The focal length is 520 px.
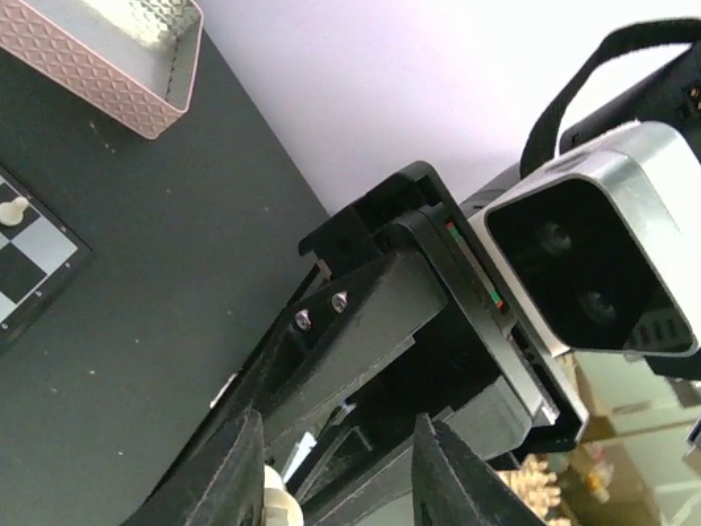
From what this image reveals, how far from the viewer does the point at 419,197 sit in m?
0.159

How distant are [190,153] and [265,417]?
46.8cm

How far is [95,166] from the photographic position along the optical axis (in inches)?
16.99

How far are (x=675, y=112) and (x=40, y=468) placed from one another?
1.233 feet

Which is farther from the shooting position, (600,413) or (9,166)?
(600,413)

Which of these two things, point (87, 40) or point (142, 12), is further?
point (142, 12)

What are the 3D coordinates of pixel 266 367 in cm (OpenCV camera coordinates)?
(-2.5, 3.1, 15.2)

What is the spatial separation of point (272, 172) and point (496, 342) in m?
0.540

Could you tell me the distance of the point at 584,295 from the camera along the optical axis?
120 mm

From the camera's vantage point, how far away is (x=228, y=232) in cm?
53.9

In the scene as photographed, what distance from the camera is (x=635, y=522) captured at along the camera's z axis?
134.61 inches

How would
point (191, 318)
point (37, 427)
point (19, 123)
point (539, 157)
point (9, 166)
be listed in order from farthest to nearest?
point (191, 318) > point (19, 123) > point (9, 166) > point (37, 427) > point (539, 157)

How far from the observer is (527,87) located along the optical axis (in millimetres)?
620

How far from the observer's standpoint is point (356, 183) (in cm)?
74.2

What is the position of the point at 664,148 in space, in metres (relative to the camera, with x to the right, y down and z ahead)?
(0.059, -0.021, 0.097)

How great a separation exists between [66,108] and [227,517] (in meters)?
0.454

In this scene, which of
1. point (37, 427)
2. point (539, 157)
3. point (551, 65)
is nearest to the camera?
point (539, 157)

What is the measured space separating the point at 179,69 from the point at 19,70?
16.8cm

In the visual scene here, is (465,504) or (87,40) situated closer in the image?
(465,504)

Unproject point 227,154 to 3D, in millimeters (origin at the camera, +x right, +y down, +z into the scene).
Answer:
(-141, -123, 586)

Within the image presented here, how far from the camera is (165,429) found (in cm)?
39.4

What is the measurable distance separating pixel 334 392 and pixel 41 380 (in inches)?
11.54

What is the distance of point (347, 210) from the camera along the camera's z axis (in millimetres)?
172
